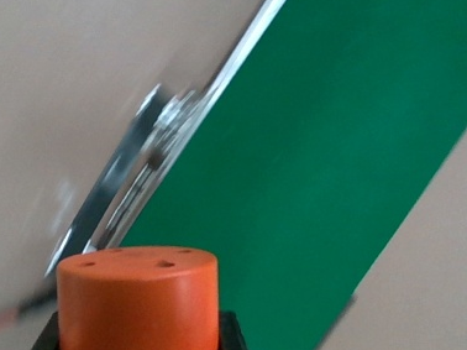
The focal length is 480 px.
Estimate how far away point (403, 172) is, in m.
0.293
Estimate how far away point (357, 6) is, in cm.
26.9
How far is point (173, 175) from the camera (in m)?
0.270
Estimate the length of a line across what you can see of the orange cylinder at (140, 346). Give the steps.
True size ≈ 4.1 cm
Endpoints: (59, 346), (219, 346)
Size in pixels = 219 − 59 = 160 px
